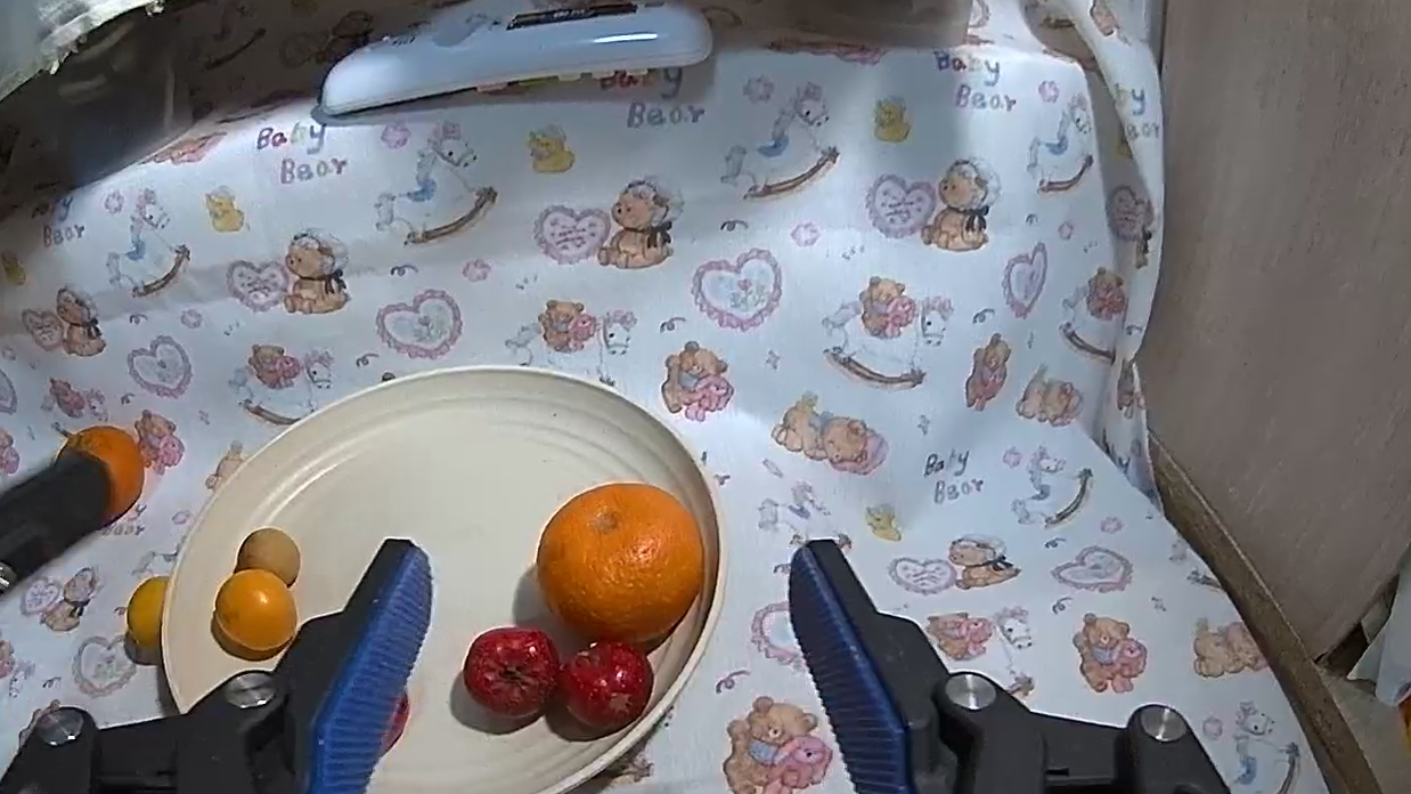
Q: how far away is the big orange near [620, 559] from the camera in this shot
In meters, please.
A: Approximately 0.187 meters.
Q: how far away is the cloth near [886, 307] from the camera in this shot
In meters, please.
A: Approximately 0.266 meters.
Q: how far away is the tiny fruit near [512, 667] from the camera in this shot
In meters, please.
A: Approximately 0.180 meters.
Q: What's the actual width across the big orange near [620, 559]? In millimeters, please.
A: That'd be about 47 millimeters.
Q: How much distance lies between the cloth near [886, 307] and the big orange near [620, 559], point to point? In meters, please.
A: 0.154 meters or so.
